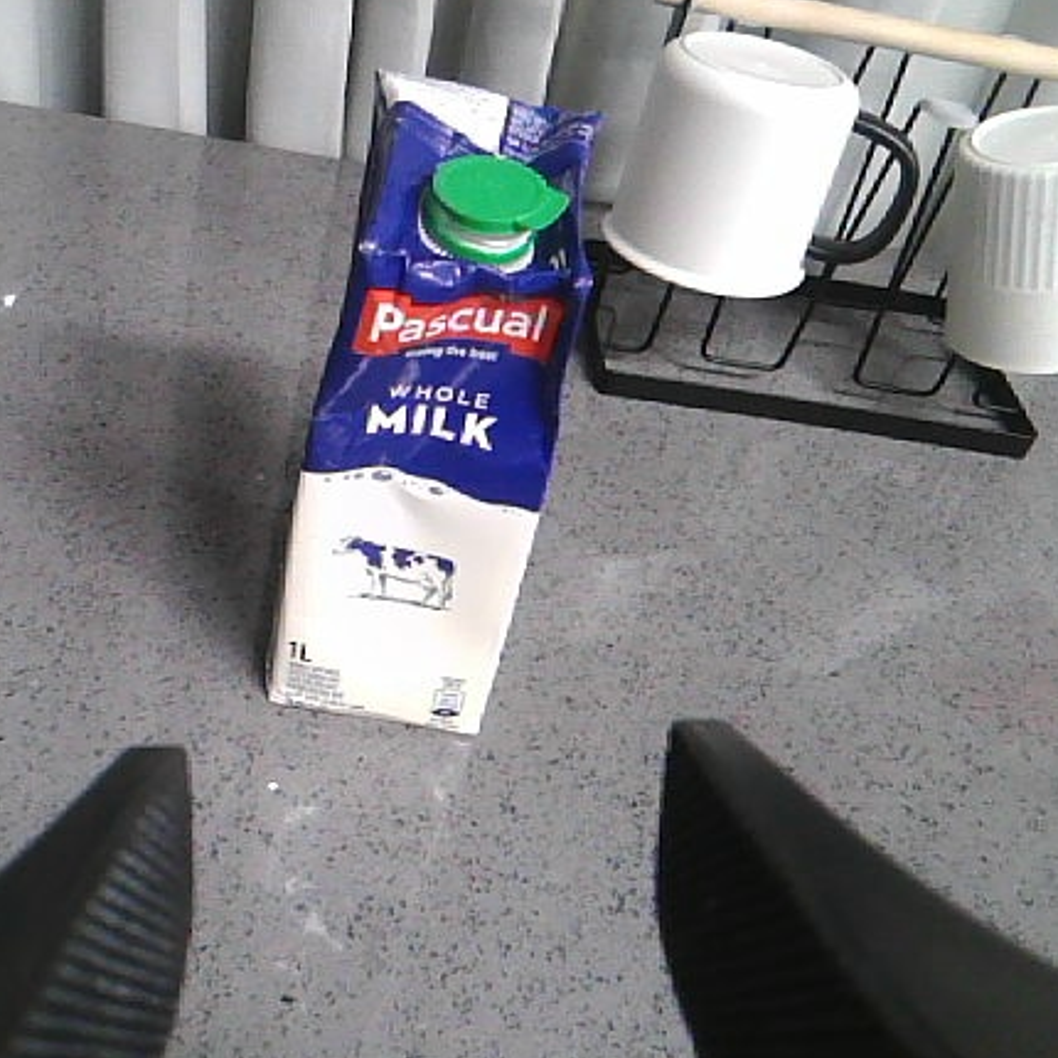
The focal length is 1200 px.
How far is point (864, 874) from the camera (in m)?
0.086
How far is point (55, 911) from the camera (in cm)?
8.5
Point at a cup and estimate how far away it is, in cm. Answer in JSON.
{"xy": [1046, 183], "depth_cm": 51.3}
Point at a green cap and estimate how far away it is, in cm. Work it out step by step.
Position in the image: (490, 202)
Edge pixels: (434, 181), (535, 232)
Apparent size = sqrt((535 - 434)^2 + (232 - 181)^2) = 113 px
Real size: about 3.0 cm
Distance = focal length * real size / apparent size = 1200 * 3.0 / 113 = 31.9 cm
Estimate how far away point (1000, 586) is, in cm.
54.5
